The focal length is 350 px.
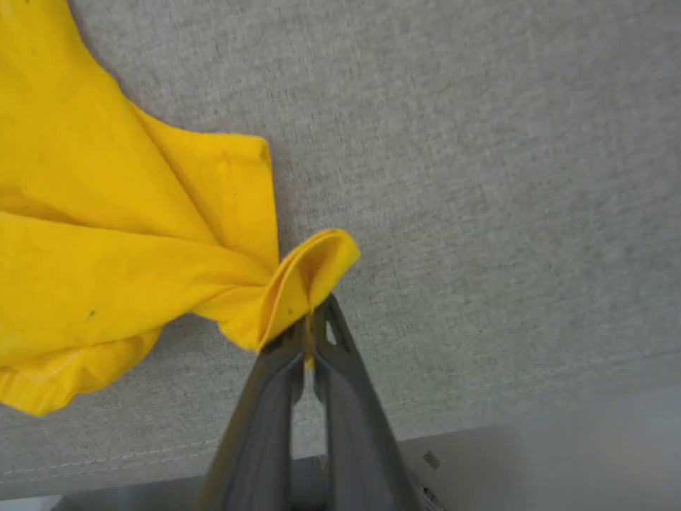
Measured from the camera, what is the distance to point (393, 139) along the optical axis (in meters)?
0.13

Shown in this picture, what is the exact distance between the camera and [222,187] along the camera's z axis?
0.419 ft

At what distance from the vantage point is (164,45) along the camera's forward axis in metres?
0.12

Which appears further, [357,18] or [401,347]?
[401,347]

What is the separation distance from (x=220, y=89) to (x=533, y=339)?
0.15 m

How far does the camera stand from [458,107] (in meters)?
0.13

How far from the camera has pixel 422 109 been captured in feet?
0.42

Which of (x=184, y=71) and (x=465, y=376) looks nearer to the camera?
(x=184, y=71)

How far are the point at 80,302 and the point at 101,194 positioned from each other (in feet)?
0.13

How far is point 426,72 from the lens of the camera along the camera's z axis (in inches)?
4.88

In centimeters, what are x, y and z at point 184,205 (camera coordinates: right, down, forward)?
(-5.7, -1.8, 12.3)

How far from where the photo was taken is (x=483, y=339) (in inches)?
5.60

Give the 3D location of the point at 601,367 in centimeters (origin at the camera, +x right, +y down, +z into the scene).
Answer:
(10.2, 4.4, 14.4)

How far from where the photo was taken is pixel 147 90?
12.1cm

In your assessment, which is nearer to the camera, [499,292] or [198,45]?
[198,45]

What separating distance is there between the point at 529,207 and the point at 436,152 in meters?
0.04

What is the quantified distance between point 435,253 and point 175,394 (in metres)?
0.12

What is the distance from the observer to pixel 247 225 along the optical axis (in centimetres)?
12.7

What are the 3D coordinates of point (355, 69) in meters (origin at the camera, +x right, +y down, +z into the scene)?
(0.005, -0.065, 0.122)

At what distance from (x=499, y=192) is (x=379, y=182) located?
0.04 metres

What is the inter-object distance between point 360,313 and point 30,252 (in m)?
0.12
